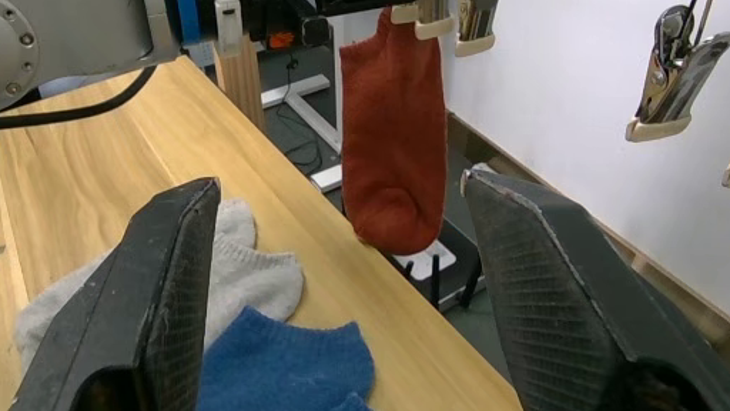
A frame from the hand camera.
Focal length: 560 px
The span of the red sock seen at (395, 116) from edge to edge is 7 cm.
